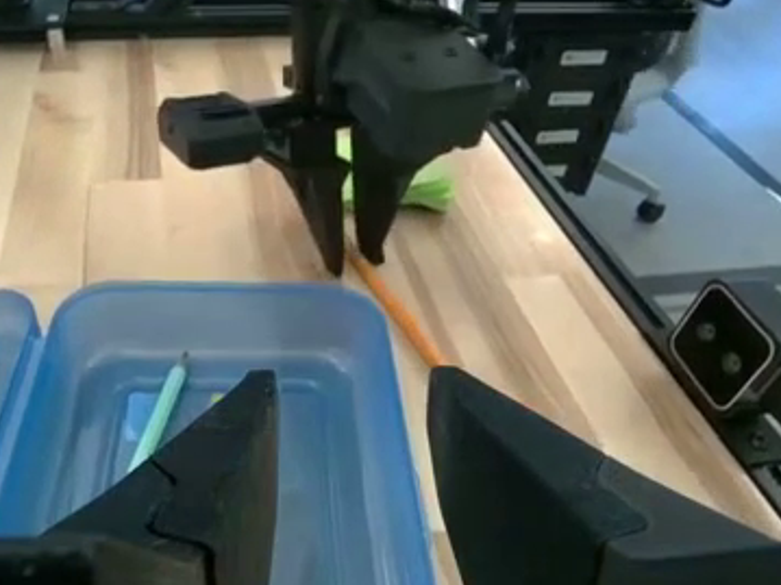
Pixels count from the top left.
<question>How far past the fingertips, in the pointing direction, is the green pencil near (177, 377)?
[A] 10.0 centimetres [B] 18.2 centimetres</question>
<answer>B</answer>
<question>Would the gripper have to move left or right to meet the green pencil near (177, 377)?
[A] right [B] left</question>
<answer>B</answer>
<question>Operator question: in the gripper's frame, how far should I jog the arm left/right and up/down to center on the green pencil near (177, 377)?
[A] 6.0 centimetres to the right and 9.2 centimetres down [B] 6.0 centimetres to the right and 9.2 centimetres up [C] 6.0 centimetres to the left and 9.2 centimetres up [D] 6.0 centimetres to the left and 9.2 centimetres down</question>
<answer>D</answer>
